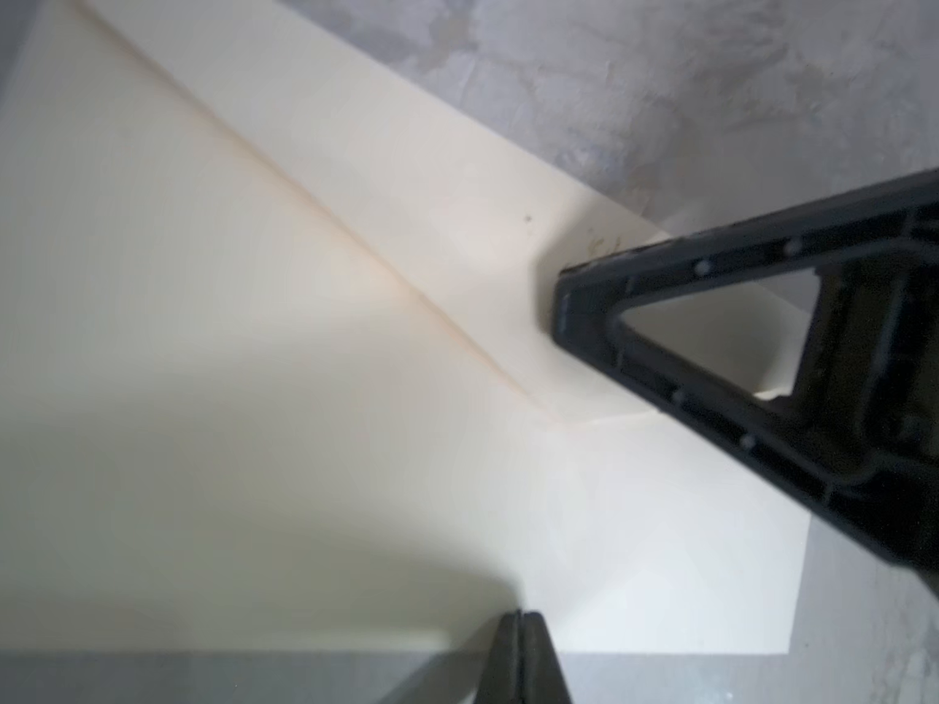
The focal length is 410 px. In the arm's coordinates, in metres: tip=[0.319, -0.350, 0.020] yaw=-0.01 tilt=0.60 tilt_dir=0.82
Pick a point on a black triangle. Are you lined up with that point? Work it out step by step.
Black triangle: pixel (563, 312)
Where the gripper would land if lowered vertically: (509, 579)
Error right in the picture ~ 0.010 m
Error up in the picture ~ 0.060 m
Picture right, in the arm's axes = (cos(yaw), sin(yaw)) = (cos(-0.01), sin(-0.01)) = (1.000, -0.010)
Picture up, in the arm's axes = (-sin(yaw), cos(yaw)) = (0.010, 1.000)
Move = error right * picture right + error up * picture up = 0.010 * (1.000, -0.010) + 0.060 * (0.010, 1.000) = (0.011, 0.060) m
Goal = tip + move = (0.319, -0.350) + (0.011, 0.060) = (0.330, -0.290) m
Length of the move = sqrt(0.011**2 + 0.060**2) = 0.061 m
Lined up (within 0.02 m)? 0.061 >= 0.02, so no
